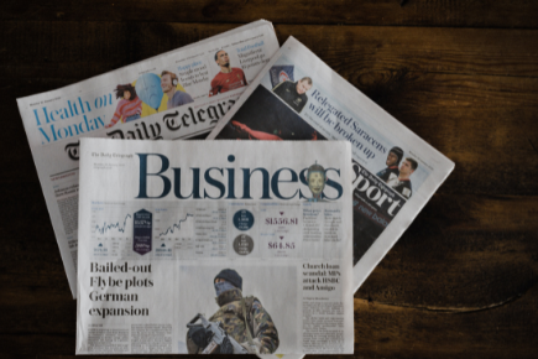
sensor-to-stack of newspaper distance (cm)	78.6
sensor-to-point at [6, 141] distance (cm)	80.3
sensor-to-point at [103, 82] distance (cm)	80.1
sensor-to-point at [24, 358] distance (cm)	79.0
